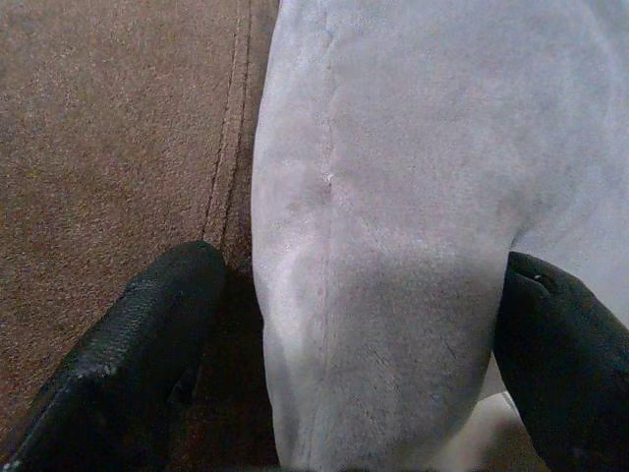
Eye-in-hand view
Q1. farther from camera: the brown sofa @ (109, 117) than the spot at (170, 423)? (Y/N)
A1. Y

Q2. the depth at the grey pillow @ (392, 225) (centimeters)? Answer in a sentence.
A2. The distance from the camera to the grey pillow @ (392, 225) is 7.9 cm.

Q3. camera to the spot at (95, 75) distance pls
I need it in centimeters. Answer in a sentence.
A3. The depth of the spot at (95, 75) is 12.0 cm.

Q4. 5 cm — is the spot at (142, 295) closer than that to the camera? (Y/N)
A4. N

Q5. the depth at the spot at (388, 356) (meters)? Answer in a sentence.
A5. The spot at (388, 356) has a depth from the camera of 0.075 m.

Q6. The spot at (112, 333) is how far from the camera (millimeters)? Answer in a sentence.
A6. The distance between the lens and the spot at (112, 333) is 63 mm.

